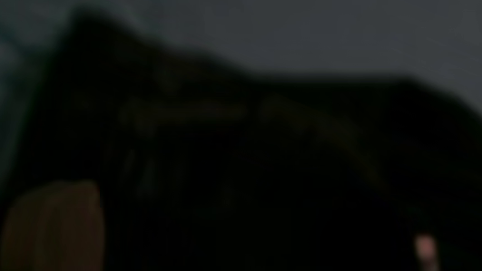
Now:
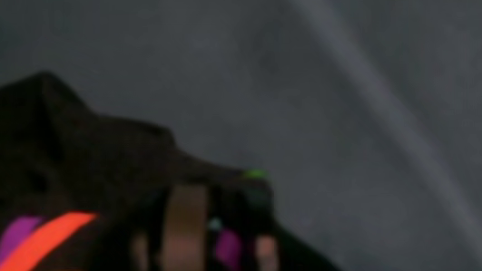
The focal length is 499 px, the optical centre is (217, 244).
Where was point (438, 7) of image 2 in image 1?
out of view
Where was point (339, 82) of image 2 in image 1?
out of view
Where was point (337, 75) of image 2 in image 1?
out of view
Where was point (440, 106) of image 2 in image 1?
out of view
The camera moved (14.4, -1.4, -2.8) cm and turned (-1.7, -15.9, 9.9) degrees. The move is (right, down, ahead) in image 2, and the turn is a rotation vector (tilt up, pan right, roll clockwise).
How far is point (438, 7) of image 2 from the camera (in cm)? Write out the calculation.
Match in image 1: out of view, so can't triangulate
Depth ≈ 12.9 cm
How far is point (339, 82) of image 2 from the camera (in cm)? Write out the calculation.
Match in image 1: out of view, so can't triangulate
Depth ≈ 13.9 cm
